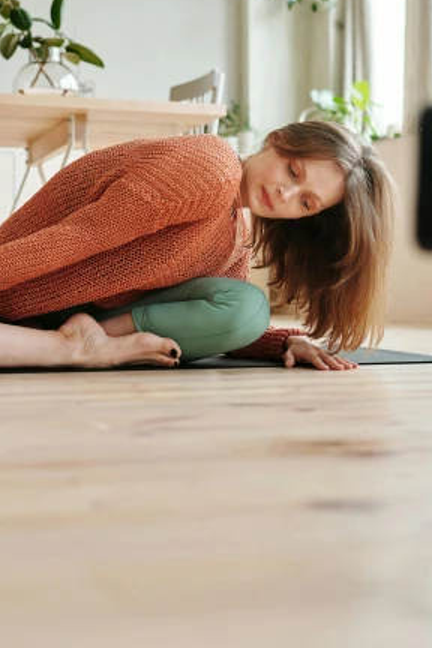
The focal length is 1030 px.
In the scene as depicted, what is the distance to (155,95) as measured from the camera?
5.43 metres

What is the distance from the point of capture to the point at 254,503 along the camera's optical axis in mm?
724

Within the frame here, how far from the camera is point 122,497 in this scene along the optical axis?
0.74 m

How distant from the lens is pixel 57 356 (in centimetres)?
174

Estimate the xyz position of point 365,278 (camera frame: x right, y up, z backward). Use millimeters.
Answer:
(245, 75, -1692)

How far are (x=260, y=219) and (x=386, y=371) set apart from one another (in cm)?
35

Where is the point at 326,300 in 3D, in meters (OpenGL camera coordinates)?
(0.19, 0.04, -1.74)

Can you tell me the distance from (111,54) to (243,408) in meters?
4.40

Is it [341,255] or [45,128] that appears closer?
[341,255]

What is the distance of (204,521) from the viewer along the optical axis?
26.3 inches

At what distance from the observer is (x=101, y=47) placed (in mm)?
5327

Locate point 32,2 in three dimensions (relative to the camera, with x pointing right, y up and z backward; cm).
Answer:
(-95, 166, -523)

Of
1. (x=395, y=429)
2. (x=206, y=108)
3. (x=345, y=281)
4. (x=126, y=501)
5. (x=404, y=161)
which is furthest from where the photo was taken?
(x=404, y=161)

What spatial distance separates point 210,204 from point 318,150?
0.19 meters

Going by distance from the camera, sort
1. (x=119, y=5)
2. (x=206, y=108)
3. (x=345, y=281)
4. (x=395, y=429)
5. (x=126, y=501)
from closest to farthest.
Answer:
1. (x=126, y=501)
2. (x=395, y=429)
3. (x=345, y=281)
4. (x=206, y=108)
5. (x=119, y=5)

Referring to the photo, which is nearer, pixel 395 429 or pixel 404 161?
pixel 395 429

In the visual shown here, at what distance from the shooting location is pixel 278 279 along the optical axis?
1797mm

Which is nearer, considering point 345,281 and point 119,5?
point 345,281

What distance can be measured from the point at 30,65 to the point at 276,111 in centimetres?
244

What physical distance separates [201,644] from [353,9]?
16.5ft

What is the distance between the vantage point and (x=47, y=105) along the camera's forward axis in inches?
113

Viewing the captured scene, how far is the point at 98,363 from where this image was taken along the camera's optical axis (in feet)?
5.76

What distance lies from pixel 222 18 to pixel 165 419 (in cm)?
469
